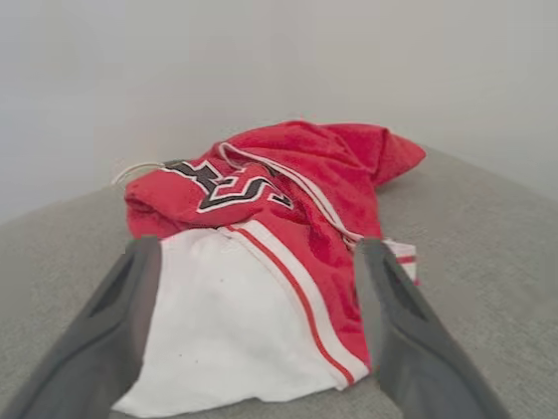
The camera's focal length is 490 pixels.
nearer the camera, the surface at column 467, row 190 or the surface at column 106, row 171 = The surface at column 467, row 190
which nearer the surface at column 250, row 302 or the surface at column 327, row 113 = The surface at column 250, row 302
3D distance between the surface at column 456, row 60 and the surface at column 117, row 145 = 64.3 centimetres
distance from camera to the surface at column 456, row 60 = 62.3 centimetres
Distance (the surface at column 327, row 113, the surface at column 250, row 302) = 65.5 centimetres
